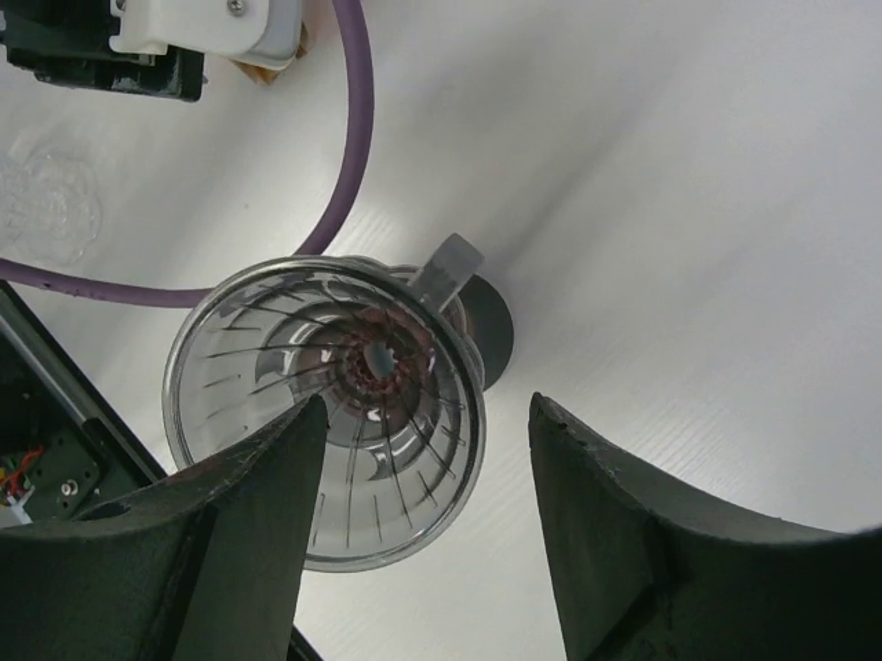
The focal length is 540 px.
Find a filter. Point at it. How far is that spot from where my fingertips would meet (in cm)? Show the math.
Where the fingertips would meet: at (427, 408), depth ≈ 14.9 cm
Filter: at (365, 336), depth ≈ 22.3 cm
Forward = object depth − fingertip depth = 22.3 − 14.9 = 7.4 cm
Right of the fingertips ≈ -2.7 cm
Down from the fingertips ≈ -1.9 cm
Distance = √(forward² + right² + down²) = √(7.4² + (-2.7)² + (-1.9)²) = 8.1 cm
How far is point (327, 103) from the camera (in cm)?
39.0
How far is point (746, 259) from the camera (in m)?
0.32
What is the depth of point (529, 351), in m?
0.36
